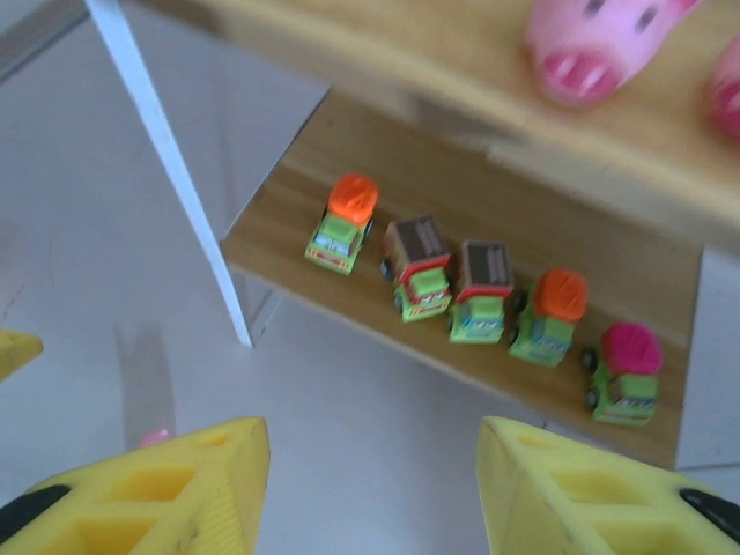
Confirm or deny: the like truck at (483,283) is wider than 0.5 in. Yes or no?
Yes
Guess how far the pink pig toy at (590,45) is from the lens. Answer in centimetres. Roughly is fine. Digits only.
10
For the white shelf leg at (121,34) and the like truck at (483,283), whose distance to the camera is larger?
like truck
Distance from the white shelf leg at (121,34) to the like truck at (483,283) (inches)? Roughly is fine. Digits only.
7
